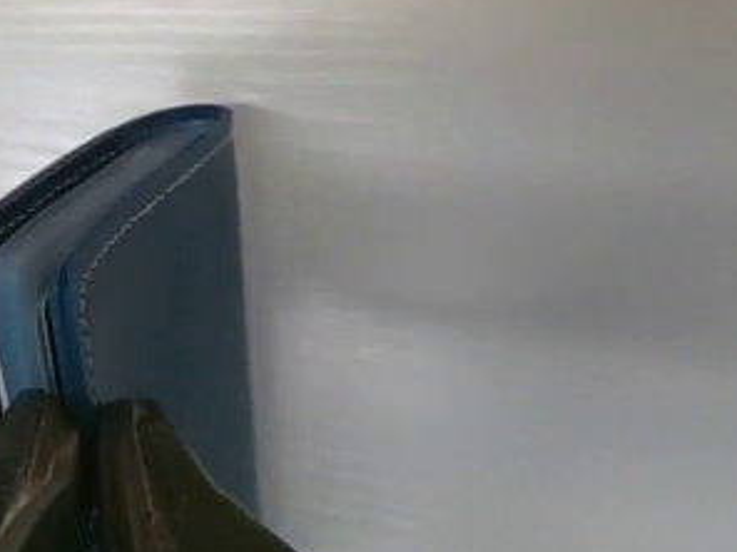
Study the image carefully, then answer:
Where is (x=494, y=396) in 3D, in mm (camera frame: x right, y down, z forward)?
(23, 24, 221)

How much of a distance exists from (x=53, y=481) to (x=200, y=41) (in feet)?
0.40

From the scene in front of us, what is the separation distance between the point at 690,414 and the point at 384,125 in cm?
7.8

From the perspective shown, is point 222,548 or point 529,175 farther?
point 529,175

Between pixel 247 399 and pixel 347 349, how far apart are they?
0.075 feet

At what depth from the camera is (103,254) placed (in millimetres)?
147

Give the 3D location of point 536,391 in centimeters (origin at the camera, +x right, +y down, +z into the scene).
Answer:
(3.1, 2.2, 22.0)

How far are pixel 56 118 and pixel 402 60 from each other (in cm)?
6.9

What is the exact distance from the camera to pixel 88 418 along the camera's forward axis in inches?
5.04

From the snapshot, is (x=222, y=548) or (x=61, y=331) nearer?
(x=222, y=548)

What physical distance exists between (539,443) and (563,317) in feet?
0.09

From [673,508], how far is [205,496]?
147 mm

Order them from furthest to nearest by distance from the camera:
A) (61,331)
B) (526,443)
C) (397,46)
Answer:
(526,443) → (397,46) → (61,331)

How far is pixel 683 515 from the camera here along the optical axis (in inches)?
8.89

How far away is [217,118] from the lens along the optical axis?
205 mm

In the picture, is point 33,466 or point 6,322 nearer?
point 33,466

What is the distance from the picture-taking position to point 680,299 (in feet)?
0.69

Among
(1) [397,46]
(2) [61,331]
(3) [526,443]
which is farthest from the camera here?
(3) [526,443]

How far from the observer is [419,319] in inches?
8.55

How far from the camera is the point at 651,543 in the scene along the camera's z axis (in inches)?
8.99

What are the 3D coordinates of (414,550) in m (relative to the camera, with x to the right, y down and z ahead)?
(0.009, 0.058, 0.234)

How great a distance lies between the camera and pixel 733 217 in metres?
0.21

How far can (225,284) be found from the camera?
0.680 feet
